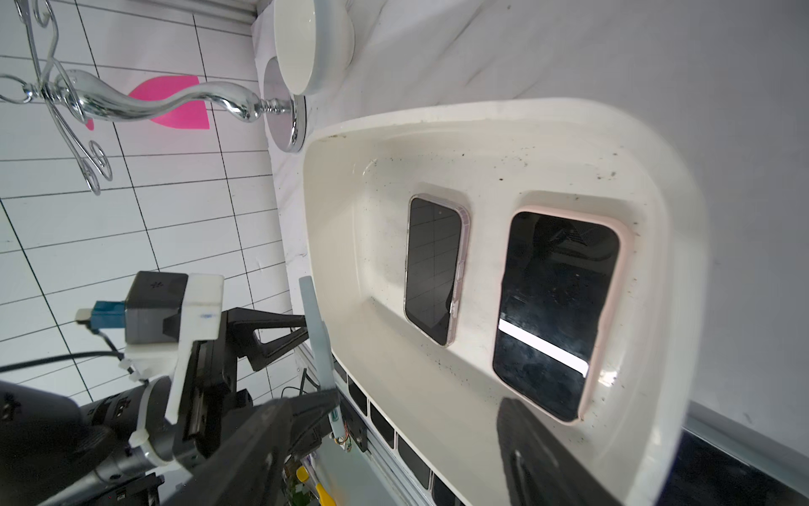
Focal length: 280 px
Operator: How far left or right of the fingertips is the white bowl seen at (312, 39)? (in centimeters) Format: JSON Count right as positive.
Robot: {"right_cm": -8.7}
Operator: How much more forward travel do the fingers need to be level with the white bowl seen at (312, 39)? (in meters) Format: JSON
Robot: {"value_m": 0.289}
